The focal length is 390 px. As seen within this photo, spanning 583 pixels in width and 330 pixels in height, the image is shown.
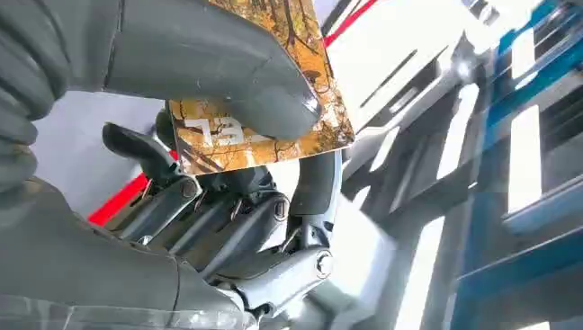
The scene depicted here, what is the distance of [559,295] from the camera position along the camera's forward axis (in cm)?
203.5

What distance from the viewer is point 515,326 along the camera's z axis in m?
2.092

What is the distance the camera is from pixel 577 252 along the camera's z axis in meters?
2.029

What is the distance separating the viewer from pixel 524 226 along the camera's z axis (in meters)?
2.470

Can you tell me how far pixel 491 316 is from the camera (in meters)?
2.253
